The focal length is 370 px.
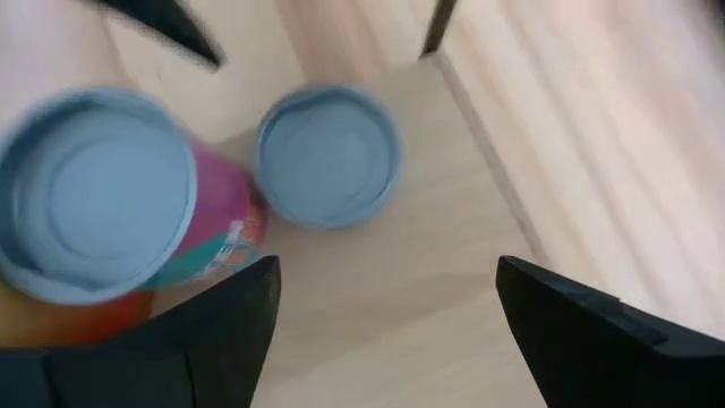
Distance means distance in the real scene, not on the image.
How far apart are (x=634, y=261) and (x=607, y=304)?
200 mm

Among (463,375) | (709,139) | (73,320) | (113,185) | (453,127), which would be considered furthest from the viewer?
(709,139)

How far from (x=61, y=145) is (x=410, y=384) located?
0.174m

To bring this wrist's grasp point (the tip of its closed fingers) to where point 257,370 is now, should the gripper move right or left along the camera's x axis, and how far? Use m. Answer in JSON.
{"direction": "left", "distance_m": 0.035}

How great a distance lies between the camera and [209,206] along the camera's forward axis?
128 mm

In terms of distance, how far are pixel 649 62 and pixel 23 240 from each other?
1.141ft

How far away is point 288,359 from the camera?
18.4cm

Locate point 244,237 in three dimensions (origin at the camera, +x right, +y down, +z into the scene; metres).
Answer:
(-0.052, 0.014, 0.168)

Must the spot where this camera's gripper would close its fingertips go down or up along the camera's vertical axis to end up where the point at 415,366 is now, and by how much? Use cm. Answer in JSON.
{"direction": "down", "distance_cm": 6.1}

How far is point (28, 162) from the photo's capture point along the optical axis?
11.6cm

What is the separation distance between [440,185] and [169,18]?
0.483ft

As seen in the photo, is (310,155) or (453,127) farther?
(453,127)

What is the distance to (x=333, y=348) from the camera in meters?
0.185

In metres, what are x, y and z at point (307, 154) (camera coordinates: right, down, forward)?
(-0.024, -0.025, 0.172)

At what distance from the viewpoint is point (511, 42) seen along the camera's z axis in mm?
251

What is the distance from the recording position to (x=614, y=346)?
0.064 metres

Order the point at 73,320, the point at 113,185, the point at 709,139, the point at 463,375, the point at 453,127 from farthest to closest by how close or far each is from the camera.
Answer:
the point at 709,139
the point at 453,127
the point at 463,375
the point at 73,320
the point at 113,185

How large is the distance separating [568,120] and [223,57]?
0.236 m

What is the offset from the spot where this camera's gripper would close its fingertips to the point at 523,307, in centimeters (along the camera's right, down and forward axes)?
(3.1, 0.7, -1.7)

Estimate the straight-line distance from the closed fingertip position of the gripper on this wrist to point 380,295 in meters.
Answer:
0.083

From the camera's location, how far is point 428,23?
0.253 m

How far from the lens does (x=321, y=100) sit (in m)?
0.172

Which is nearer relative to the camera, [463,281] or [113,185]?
[113,185]

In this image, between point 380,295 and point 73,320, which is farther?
point 380,295

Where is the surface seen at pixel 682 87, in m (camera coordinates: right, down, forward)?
(0.217, -0.081, 0.245)

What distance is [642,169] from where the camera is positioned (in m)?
0.238

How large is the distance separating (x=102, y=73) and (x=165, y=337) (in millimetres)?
265
